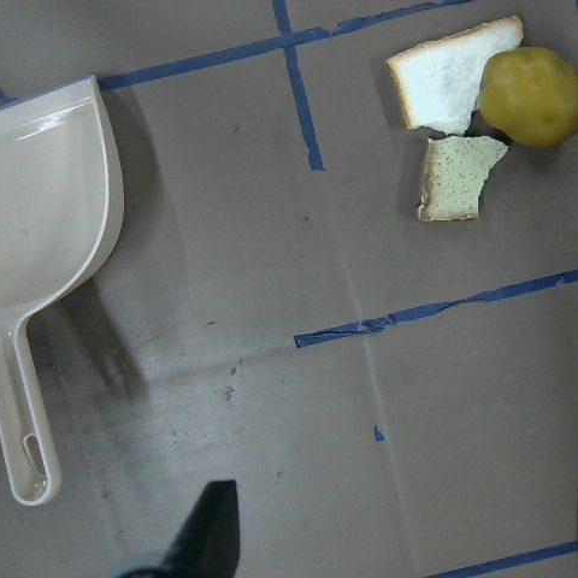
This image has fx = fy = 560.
(1) If the end effector should aim straight at the yellow lemon-like fruit, what in-plane move is needed?
Solution: 4in right, 7in up
(2) What distance along the pointing axis separates the jaws from the yellow lemon-like fruit?
Solution: 10in
